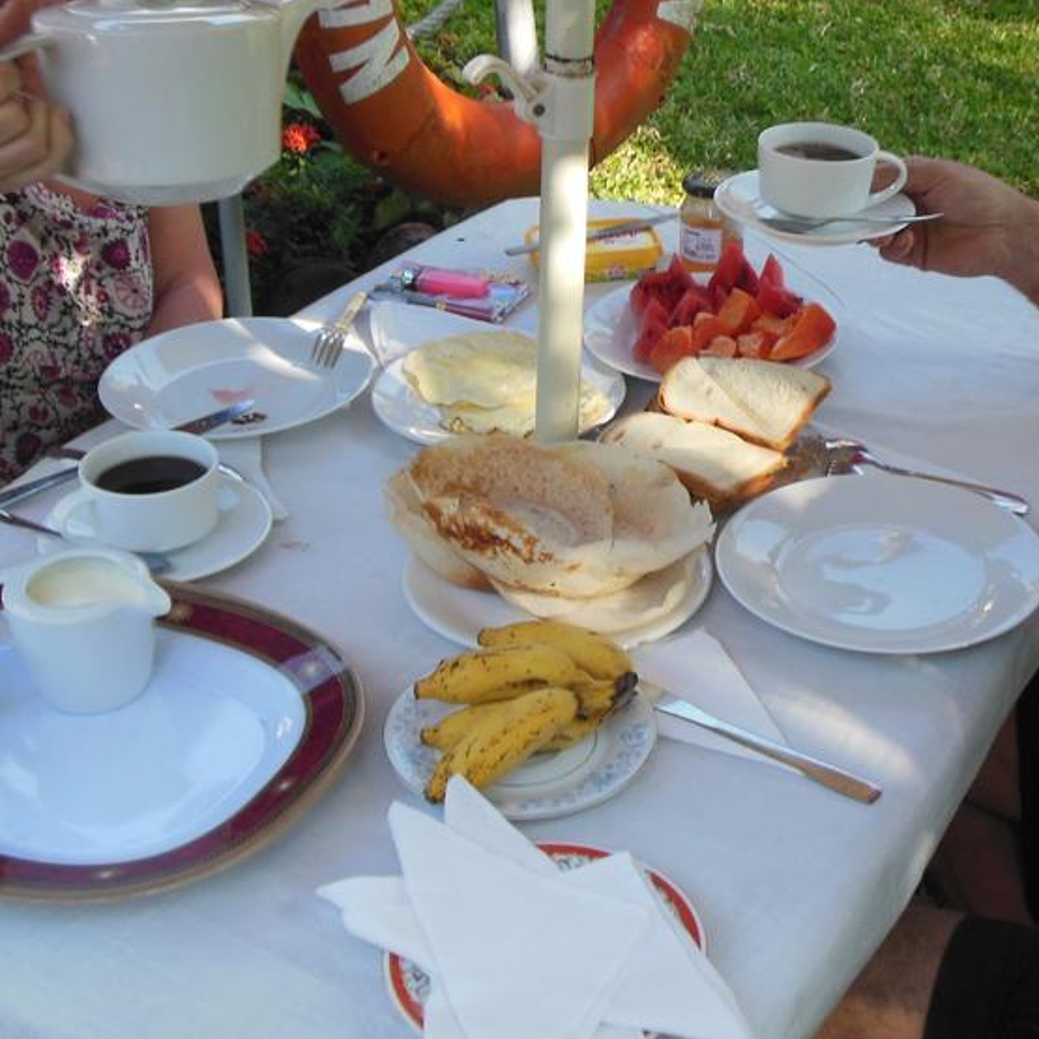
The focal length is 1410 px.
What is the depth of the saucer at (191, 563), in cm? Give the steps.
Opposite edges: (44, 522), (259, 490)
True size across the line of sight ≈ 20.5 cm
Apparent size = √((259 - 44)² + (522 - 490)²) = 217 px
Depth = focal length · true size / apparent size = 1410 · 20.5 / 217 = 133.2 cm
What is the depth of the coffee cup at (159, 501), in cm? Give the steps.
Opposite edges: (78, 494), (222, 494)
True size across the line of sight ≈ 13.2 cm
Apparent size = 222 - 78 = 144 px
Depth = focal length · true size / apparent size = 1410 · 13.2 / 144 = 129.2 cm
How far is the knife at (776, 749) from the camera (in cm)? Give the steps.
Opposite edges: (654, 697), (878, 800)
True size across the line of sight ≈ 19.4 cm
Apparent size = √((878 - 654)² + (800 - 697)²) = 247 px
Depth = focal length · true size / apparent size = 1410 · 19.4 / 247 = 110.7 cm
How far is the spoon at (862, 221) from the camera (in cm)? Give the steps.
Opposite edges: (751, 219), (938, 219)
True size across the line of sight ≈ 22.9 cm
Apparent size = 938 - 751 = 187 px
Depth = focal length · true size / apparent size = 1410 · 22.9 / 187 = 172.7 cm
